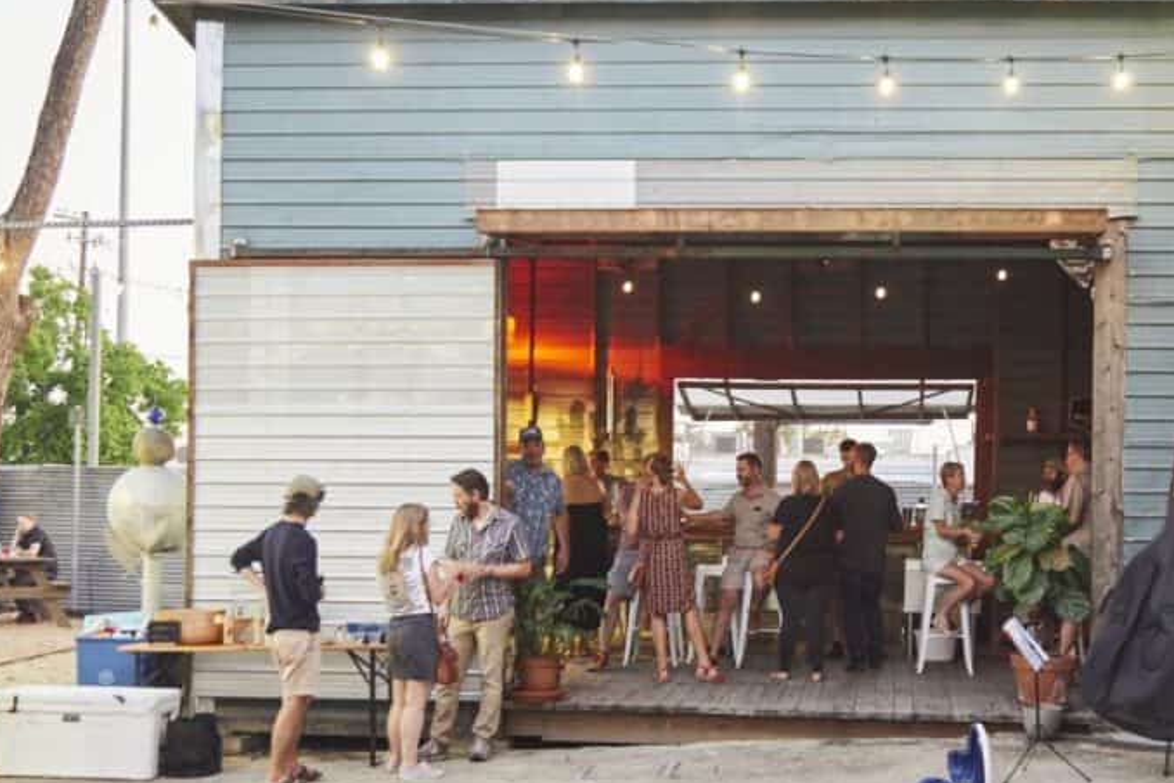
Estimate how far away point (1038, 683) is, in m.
8.156
